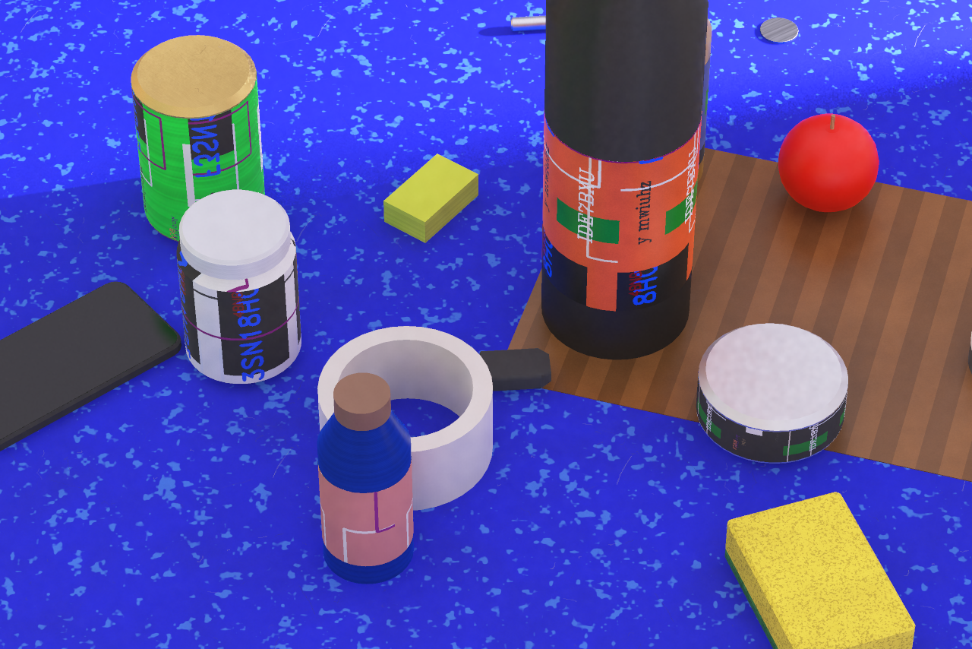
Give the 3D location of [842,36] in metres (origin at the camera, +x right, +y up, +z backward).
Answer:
(0.232, 0.188, -2.046)

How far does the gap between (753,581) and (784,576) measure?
0.057ft

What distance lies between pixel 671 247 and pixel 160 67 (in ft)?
1.061

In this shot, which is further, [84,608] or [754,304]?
[754,304]

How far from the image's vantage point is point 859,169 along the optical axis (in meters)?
1.890

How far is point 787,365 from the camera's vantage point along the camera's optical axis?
1.784 meters

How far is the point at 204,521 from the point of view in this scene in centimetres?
174.8

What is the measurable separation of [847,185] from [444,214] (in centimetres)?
24.4

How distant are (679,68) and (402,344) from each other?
0.231 m

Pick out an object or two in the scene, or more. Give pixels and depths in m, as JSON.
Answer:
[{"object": "can", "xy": [771, 393], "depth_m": 1.768}, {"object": "bottle", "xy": [365, 483], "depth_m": 1.659}]

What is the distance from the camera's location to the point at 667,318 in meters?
1.827

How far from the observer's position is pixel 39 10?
2066 mm

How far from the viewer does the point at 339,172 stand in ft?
6.406

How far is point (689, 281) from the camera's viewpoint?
183.7 cm

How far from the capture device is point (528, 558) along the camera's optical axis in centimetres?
172.9

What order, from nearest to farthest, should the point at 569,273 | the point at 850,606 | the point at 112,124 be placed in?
the point at 850,606 < the point at 569,273 < the point at 112,124

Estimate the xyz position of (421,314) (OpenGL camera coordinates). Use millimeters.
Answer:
(-38, 6, -1864)

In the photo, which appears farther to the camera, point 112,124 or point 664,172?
point 112,124
